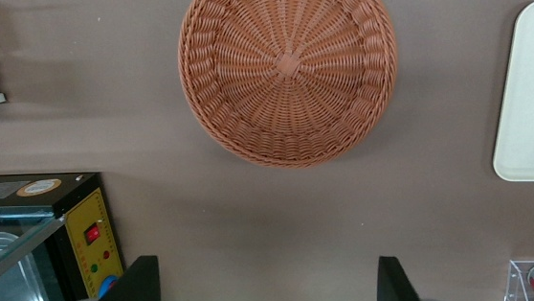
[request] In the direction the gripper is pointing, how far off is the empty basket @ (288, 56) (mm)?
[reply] About 397 mm.
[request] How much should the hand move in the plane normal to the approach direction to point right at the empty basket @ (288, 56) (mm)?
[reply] Left: 1 mm, up: 114 mm.
